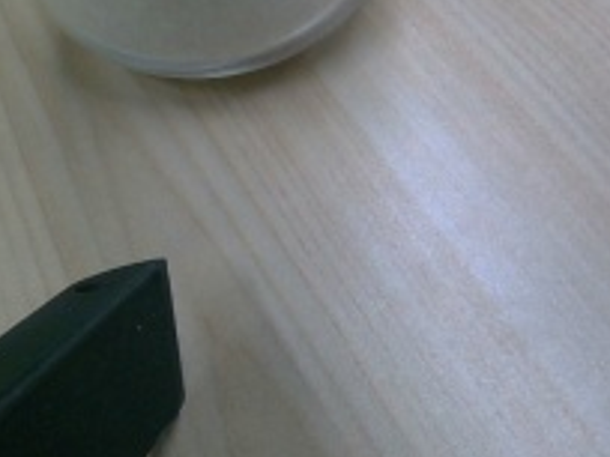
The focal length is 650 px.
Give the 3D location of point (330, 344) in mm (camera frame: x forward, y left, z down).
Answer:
(144, -6, 26)

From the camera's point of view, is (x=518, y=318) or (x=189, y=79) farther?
(x=189, y=79)

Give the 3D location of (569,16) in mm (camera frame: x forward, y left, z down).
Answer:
(181, -77, -63)

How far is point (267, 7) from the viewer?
0.16 metres

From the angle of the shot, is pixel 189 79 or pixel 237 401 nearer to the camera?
pixel 237 401

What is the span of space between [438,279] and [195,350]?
0.184ft

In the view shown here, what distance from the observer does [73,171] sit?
178mm

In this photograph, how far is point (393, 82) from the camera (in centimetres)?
17.8

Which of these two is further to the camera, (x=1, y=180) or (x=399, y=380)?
(x=1, y=180)

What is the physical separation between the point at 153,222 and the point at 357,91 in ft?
0.21

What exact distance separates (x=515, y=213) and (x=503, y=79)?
43 mm

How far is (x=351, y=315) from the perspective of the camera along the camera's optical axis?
147mm

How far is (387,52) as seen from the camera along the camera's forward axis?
0.603ft

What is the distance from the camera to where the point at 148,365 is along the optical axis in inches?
3.82

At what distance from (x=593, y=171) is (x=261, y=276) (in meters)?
0.09

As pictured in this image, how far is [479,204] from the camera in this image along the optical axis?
0.16 metres

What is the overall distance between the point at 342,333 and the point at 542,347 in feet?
0.15

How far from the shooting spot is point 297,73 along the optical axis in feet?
0.60

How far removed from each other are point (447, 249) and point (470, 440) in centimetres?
4.5

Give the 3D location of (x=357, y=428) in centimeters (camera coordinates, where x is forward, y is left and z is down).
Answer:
(13.4, -1.1, 4.2)

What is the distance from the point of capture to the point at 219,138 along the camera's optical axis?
177 mm
